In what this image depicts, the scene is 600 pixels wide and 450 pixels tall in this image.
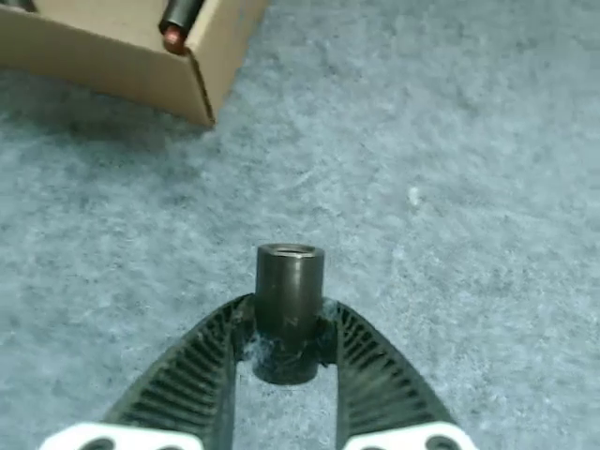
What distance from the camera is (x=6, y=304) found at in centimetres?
17.8

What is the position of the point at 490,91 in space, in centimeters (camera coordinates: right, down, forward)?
(9.6, -7.2, 22.8)

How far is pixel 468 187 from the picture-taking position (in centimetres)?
21.1

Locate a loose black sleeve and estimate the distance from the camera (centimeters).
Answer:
(289, 300), 11.1 centimeters

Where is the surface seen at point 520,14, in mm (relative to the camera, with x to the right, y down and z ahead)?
(121, -122, 244)

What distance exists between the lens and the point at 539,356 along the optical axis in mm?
189

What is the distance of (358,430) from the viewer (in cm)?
7.8

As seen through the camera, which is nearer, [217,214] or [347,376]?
[347,376]

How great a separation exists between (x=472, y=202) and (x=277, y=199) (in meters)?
0.095

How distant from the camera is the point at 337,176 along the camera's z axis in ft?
0.679

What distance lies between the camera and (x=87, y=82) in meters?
0.205

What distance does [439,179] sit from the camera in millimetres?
211

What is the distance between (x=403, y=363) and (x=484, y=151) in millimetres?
156

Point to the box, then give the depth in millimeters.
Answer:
[113, 61], 179 millimeters

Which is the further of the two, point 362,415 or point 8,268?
point 8,268

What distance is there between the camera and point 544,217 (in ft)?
0.686

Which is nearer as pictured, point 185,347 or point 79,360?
point 185,347

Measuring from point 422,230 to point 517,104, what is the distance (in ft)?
0.300

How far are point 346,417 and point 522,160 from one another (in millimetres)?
184
